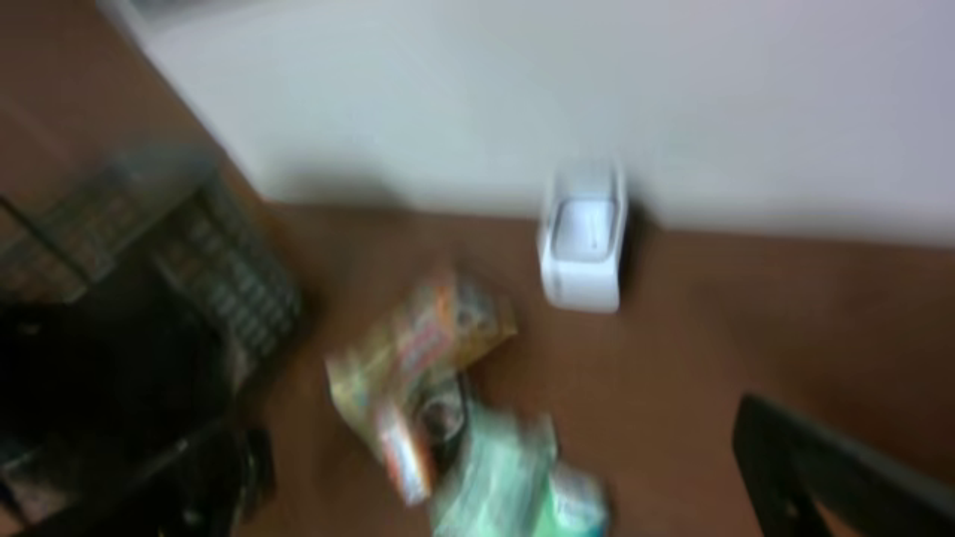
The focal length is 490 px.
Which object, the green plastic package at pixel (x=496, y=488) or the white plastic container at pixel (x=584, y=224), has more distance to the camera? The white plastic container
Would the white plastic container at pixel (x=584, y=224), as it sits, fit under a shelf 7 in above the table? Yes
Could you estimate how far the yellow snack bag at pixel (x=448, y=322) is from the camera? 21.3 in
